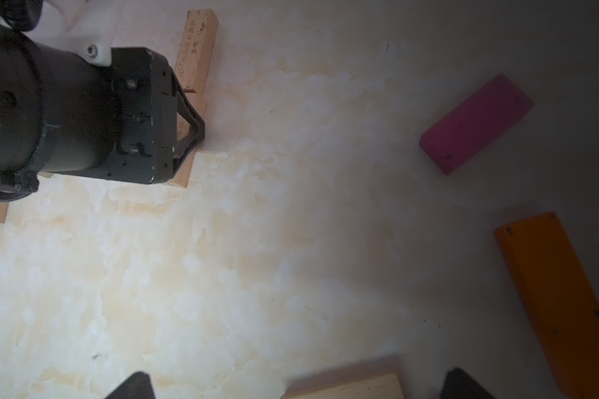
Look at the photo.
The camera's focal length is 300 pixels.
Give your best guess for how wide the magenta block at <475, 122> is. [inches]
1.2
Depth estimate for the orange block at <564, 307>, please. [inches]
6.3
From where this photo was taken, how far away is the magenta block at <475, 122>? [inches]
7.4
